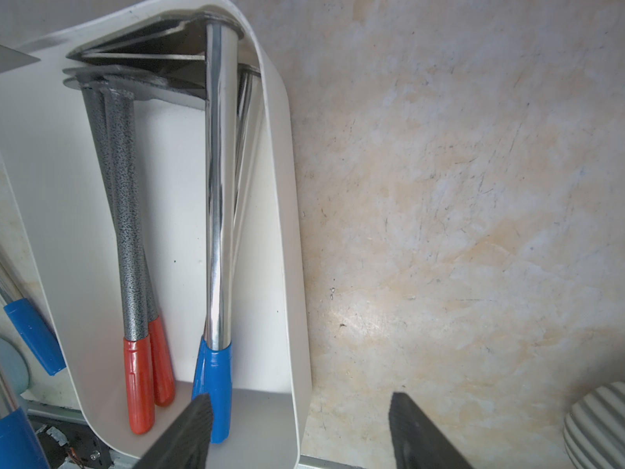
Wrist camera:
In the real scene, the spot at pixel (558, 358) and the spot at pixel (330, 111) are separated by 27.4 cm, point to point.
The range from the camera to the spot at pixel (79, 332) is 25.9 cm.
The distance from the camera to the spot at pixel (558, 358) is 22.5 cm.
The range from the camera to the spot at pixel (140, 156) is 27.0 cm.
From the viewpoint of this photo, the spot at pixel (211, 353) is 23.4 cm away.
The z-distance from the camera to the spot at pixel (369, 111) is 22.2 cm.
